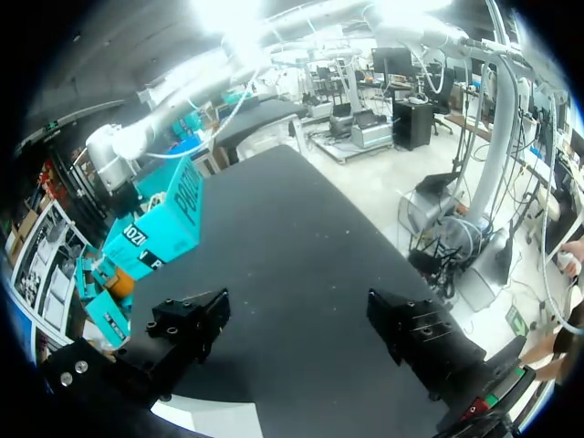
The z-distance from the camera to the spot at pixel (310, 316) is 28 centimetres.
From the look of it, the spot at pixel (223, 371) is 24 centimetres from the camera.
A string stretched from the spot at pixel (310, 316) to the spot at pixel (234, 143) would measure 125 centimetres.
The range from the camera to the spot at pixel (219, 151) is 139 centimetres.
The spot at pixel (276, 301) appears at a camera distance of 31 centimetres.
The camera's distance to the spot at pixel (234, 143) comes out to 120 centimetres.
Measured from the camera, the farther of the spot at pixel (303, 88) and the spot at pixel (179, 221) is the spot at pixel (303, 88).
